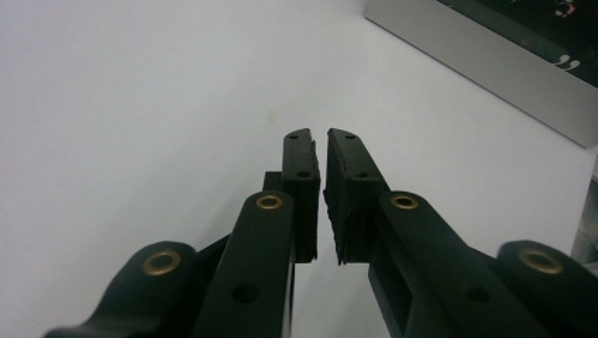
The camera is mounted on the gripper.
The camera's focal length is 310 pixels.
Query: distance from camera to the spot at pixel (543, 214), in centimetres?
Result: Around 16.2 cm
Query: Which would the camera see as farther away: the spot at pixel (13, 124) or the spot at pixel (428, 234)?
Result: The spot at pixel (13, 124)
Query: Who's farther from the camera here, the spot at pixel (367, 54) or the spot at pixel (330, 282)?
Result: The spot at pixel (367, 54)
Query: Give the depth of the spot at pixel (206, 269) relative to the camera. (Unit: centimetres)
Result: Around 6.5 cm
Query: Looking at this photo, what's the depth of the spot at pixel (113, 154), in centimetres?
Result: Around 15.9 cm
